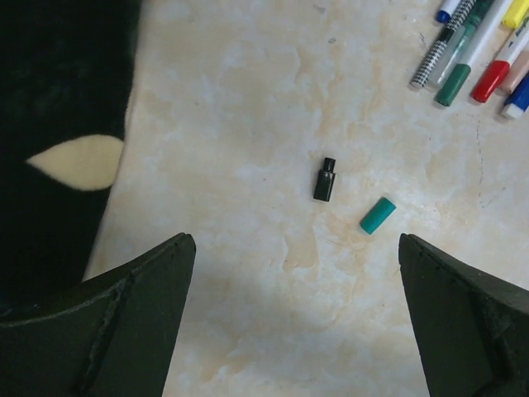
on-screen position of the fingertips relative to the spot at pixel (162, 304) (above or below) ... Above
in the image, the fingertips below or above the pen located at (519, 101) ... Below
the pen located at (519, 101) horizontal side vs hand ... Right
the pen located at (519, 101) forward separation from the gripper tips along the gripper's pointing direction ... 5.6 in
